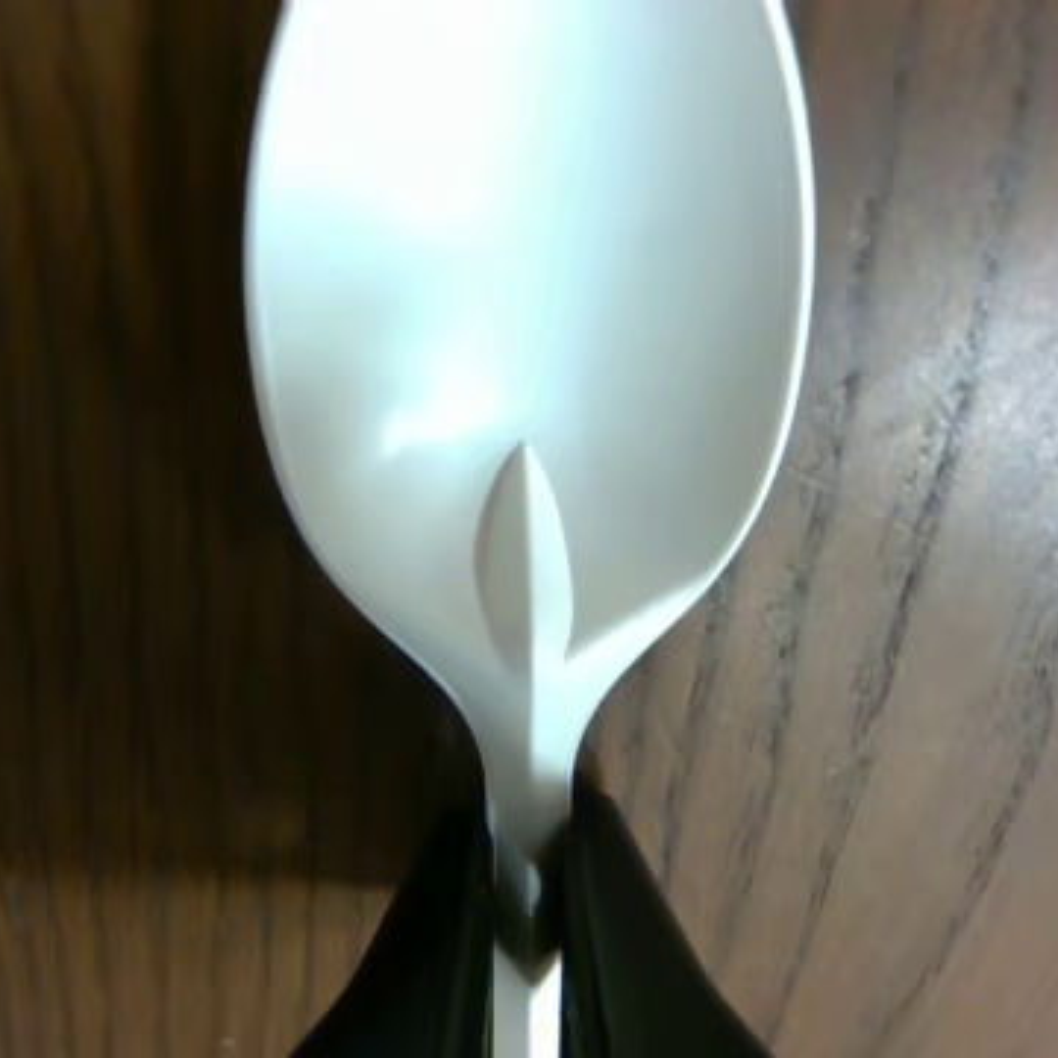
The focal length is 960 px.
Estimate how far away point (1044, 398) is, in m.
0.076
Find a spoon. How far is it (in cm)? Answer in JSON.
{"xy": [527, 236], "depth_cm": 6.8}
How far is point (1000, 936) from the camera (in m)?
0.103
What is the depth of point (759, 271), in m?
0.069
